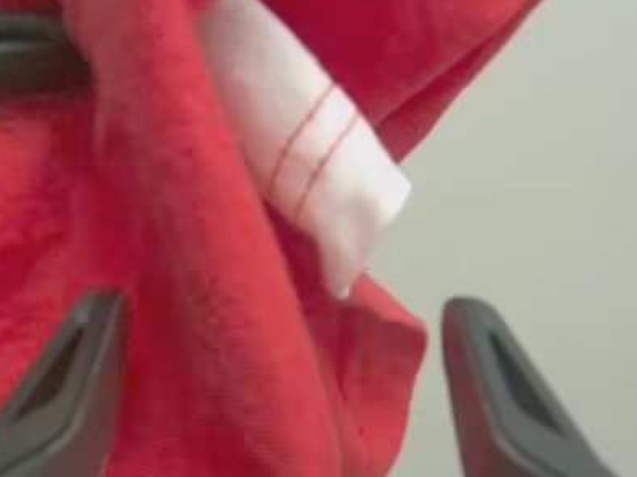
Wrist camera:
How far is the spot at x=535, y=57 from where the picture was taken?
(A) 0.54 m
(B) 0.27 m
A
The spot at x=564, y=210 is how far from the spot at x=533, y=207, in m? A rough figure will do.
0.02 m.
I'd like to know the distance between the spot at x=597, y=155 and the spot at x=554, y=36.
(A) 0.05 m
(B) 0.14 m
(C) 0.08 m
C
How far into the scene is the spot at x=533, y=207, counting from the camera?
(A) 0.56 m
(B) 0.22 m
(C) 0.35 m
(D) 0.14 m
A
